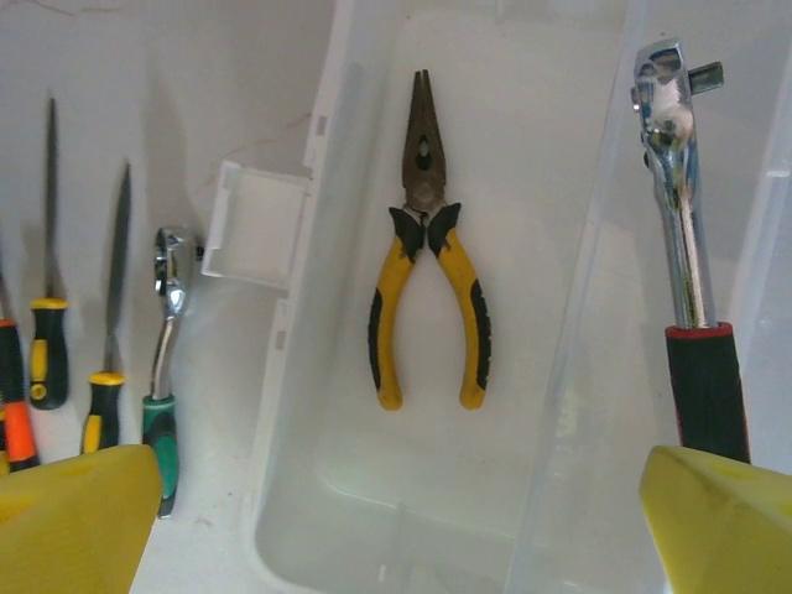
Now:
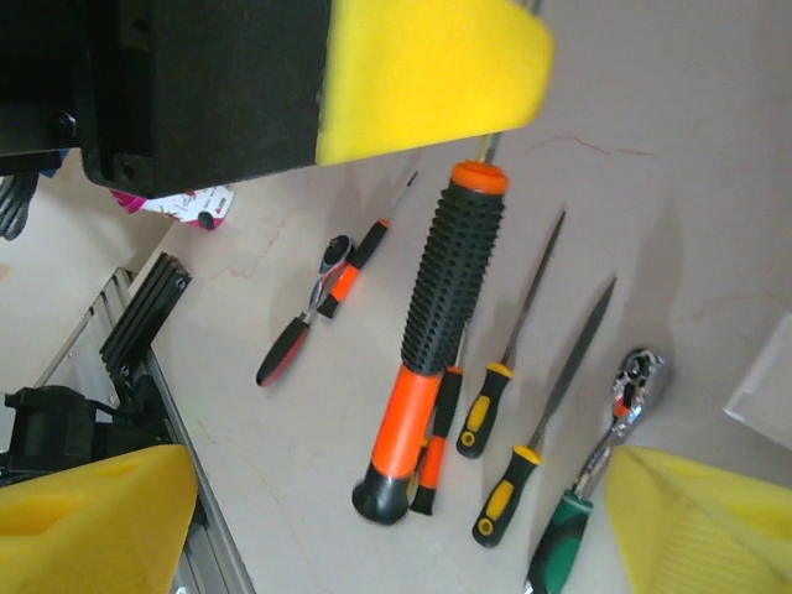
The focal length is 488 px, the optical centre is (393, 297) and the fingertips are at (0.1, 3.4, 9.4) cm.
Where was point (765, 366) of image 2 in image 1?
[222, 219]
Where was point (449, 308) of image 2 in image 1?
out of view
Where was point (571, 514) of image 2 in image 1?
[152, 418]
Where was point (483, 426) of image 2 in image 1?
[50, 371]
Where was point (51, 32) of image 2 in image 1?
out of view
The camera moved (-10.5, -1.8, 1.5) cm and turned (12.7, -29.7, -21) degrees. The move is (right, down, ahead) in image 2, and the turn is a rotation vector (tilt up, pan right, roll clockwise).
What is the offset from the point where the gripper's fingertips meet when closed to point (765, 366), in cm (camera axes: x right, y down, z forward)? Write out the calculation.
Same point in image 1: (222, 219)
Lens distortion: small
Without the rotation = (222, 219) rotated by (-12.7, 29.7, 21) degrees = (496, 321)
Parallax in x = 496 − 765 = -269 px
Pixels from centre = 496 − 393 = 103 px
Depth = (focal length × move right − pixels from centre × move ahead) ÷ parallax = (488 × (-10.5) − 103 × 1.5) ÷ (-269) = (-5124 − 154.5) ÷ (-269) = -5278.5 ÷ (-269) = 19.6 cm
Right of the camera ≈ 15.1 cm
Down from the camera ≈ 2.8 cm
Offset = (right, down, depth) − fingertips = (15.1, 2.8, 19.6) − (0.1, 3.4, 9.4) = (15.0, -0.6, 10.2) cm
Between the fingers? no
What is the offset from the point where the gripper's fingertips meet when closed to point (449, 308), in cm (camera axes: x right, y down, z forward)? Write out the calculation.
Same point in image 1: out of view, so can't triangulate
Depth by eye ≈ 9.7 cm
Right of the camera = (x − centre x) × depth ÷ focal length = (449 − 393) × 9.7 ÷ 488 = 1.1 cm
Down from the camera = (y − centre y) × depth ÷ focal length = (308 − 297) × 9.7 ÷ 488 = 0.2 cm
Offset = (right, down, depth) − fingertips = (1.1, 0.2, 9.7) − (0.1, 3.4, 9.4) = (1.0, -3.2, 0.3) cm
Between the fingers? no
